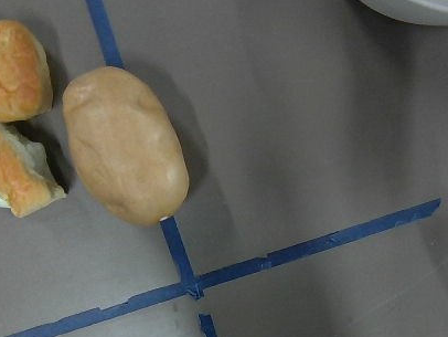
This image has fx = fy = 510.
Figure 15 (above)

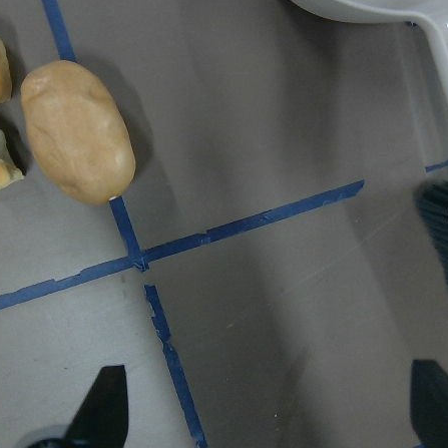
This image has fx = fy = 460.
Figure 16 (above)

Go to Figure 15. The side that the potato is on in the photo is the left.
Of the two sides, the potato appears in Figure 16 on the left.
